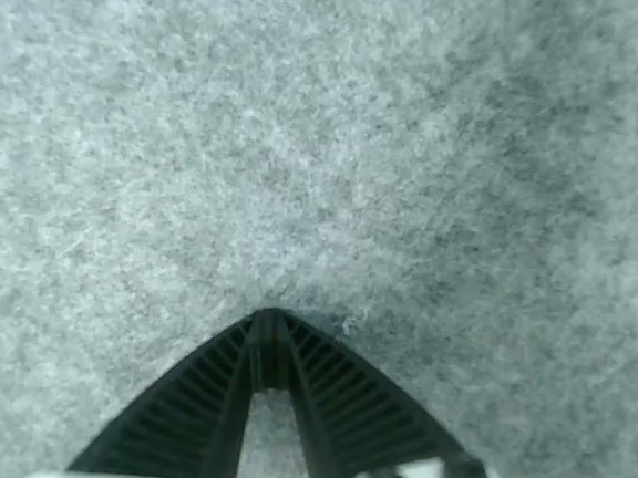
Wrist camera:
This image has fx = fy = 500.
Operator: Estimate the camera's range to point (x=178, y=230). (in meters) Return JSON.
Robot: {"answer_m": 0.132}
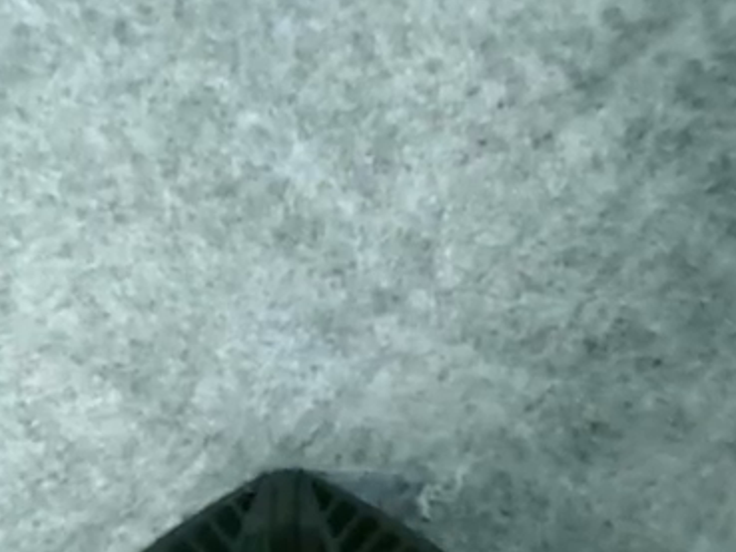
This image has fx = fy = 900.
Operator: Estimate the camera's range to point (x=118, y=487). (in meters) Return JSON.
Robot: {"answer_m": 0.133}
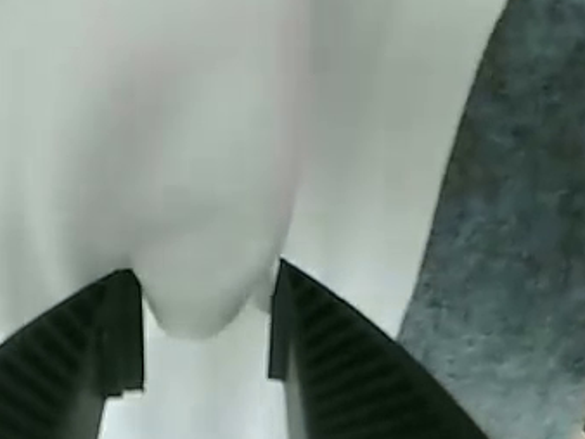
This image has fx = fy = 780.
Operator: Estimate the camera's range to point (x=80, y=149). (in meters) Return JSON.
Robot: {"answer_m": 0.139}
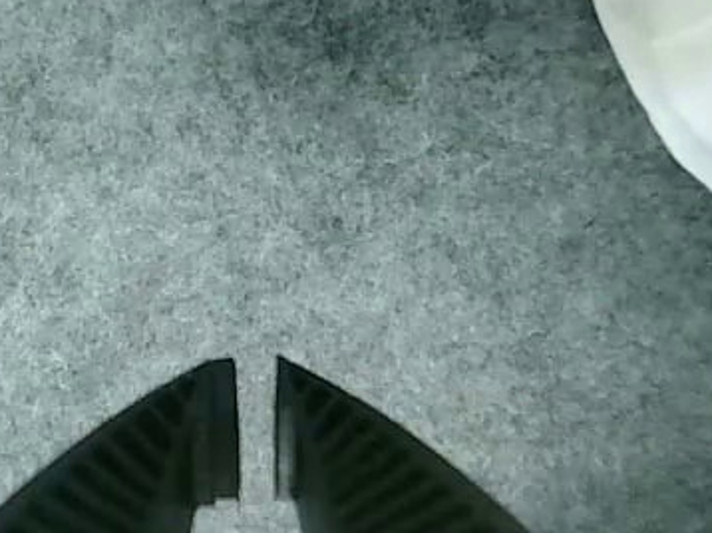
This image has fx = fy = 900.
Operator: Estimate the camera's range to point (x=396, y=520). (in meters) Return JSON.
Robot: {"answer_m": 0.100}
